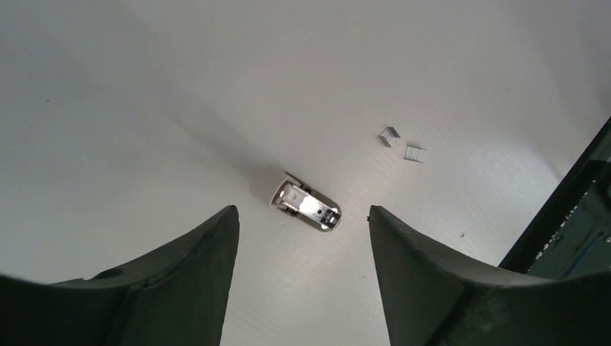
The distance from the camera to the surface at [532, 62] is 0.321 m.
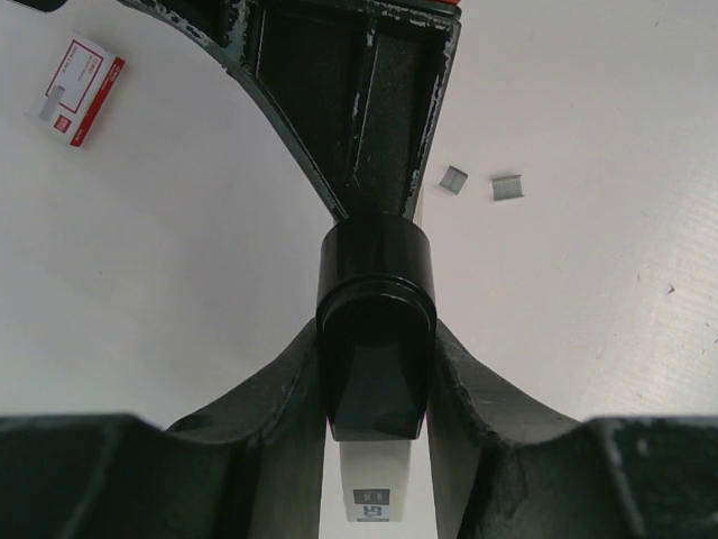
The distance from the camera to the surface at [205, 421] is 0.075 m.
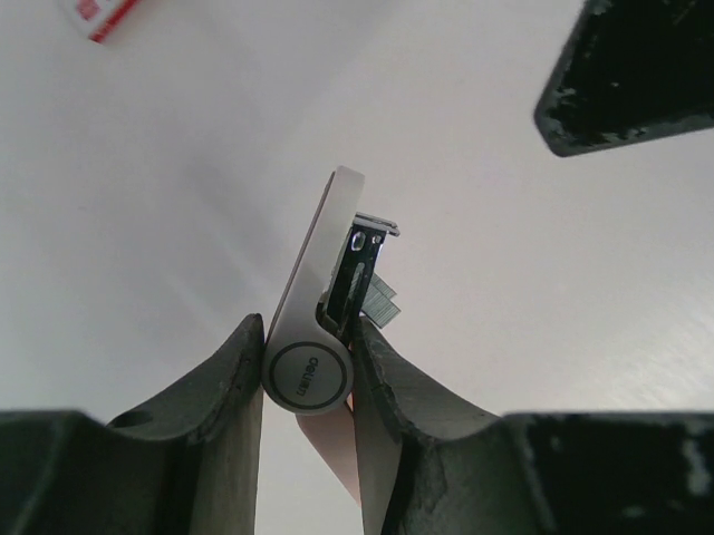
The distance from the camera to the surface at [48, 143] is 0.257 m.
